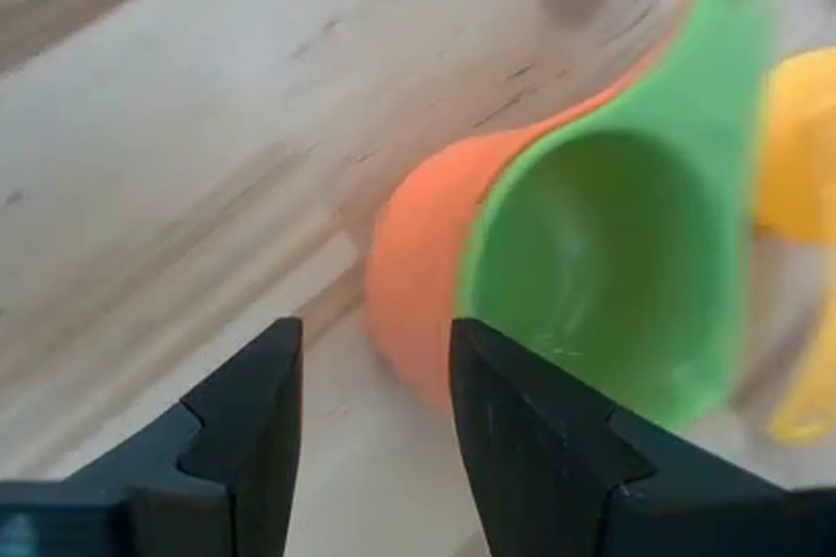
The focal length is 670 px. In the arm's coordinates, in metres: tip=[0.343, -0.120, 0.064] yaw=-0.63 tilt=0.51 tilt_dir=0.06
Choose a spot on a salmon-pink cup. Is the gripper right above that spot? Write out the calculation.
Salmon-pink cup: at (413, 281)
Spot straight below the gripper: (253, 299)
Offset right in the picture ≈ 0.027 m
Offset up in the picture ≈ 0.007 m
Picture right, in the arm's axes = (cos(yaw), sin(yaw)) = (cos(-0.63), sin(-0.63)) = (0.808, -0.589)
Picture up, in the arm's axes = (-sin(yaw), cos(yaw)) = (0.589, 0.808)
Move = offset right · picture right + offset up · picture up = 0.027 · (0.808, -0.589) + 0.007 · (0.589, 0.808) = (0.026, -0.010) m
Target = tip + move = (0.343, -0.120) + (0.026, -0.010) = (0.369, -0.130) m
Length of the move = √(0.026² + (-0.010)²) = 0.028 m
Lined up (within 0.02 m)? 0.028 ≥ 0.02, so no
